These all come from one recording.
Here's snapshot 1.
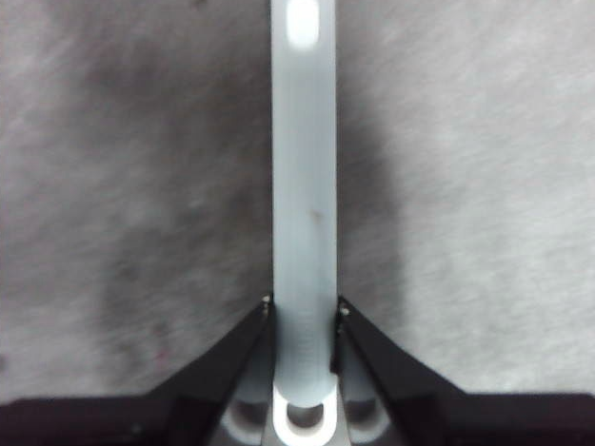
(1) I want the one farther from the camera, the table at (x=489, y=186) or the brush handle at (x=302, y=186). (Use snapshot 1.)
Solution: The table.
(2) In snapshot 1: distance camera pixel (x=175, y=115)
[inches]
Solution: Approximately 5.4 inches.
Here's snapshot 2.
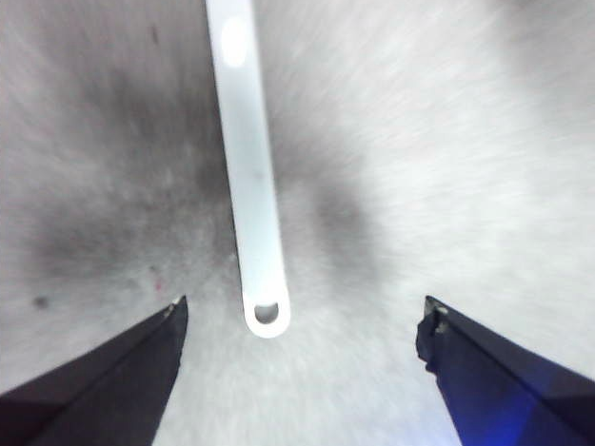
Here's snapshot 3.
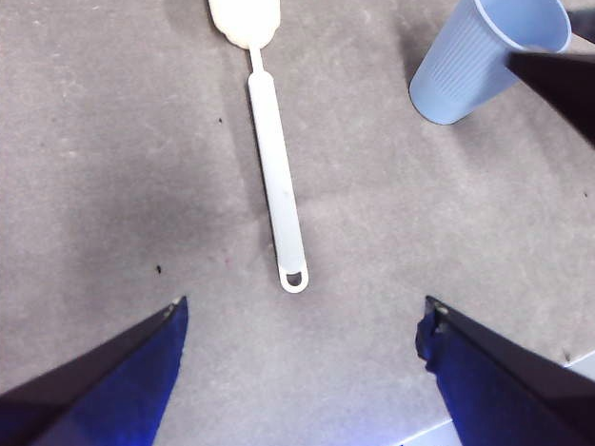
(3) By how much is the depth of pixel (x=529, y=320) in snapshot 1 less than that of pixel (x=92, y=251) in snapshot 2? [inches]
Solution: 0.9 inches.
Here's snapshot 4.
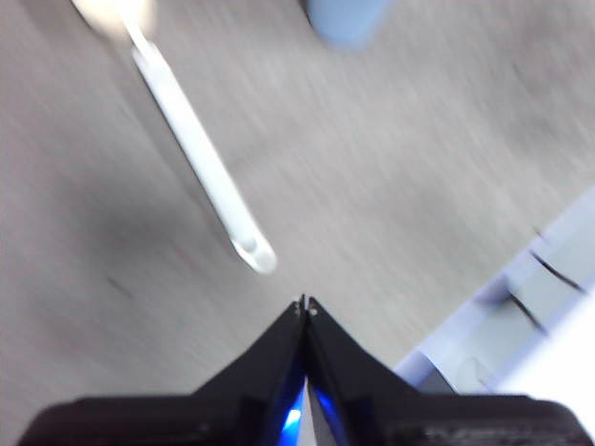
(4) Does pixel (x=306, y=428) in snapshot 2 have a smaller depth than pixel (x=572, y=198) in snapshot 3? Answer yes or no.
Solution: Yes.
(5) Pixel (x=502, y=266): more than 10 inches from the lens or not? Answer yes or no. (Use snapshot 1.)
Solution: No.
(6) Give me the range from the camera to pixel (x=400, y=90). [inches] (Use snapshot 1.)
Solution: Approximately 6.1 inches.
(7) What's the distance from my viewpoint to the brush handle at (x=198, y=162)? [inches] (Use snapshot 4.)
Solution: Approximately 11.9 inches.
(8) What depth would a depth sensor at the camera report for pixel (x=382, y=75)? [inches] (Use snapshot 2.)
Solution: Approximately 8.8 inches.
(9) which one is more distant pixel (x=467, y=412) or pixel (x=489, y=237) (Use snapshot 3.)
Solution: Pixel (x=489, y=237).
